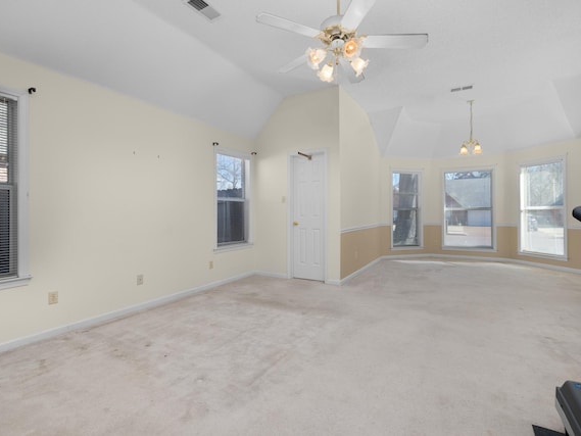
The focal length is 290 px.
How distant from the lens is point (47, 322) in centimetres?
277

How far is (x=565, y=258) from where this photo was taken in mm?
5152

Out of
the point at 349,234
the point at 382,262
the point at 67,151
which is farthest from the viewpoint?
the point at 382,262

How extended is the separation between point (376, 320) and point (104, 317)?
291 centimetres

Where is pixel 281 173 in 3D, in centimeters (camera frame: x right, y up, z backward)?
(-15, 78, -499)

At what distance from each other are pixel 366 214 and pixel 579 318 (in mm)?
3358

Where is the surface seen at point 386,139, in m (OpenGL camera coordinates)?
(2.15, 1.75, -6.27)

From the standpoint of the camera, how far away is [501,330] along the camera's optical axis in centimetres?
267

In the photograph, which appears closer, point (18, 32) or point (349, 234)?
point (18, 32)

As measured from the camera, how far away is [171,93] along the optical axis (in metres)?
3.66

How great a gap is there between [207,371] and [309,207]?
3110mm

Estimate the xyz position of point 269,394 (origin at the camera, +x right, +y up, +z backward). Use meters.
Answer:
(-0.13, -1.12, -1.82)

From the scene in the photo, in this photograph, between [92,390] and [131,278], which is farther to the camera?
[131,278]

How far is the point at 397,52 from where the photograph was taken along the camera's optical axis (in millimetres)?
3401

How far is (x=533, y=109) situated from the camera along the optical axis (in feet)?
16.5

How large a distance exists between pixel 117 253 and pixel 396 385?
310 cm

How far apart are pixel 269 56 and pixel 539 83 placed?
13.4 feet

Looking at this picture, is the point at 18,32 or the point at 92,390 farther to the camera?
the point at 18,32

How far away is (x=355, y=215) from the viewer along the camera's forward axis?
16.9 ft

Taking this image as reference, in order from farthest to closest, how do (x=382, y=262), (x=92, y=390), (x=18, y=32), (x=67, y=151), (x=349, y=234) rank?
(x=382, y=262) → (x=349, y=234) → (x=67, y=151) → (x=18, y=32) → (x=92, y=390)

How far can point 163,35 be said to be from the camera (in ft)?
9.94

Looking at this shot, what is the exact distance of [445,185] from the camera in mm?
6931

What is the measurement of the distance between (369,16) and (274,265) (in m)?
3.81
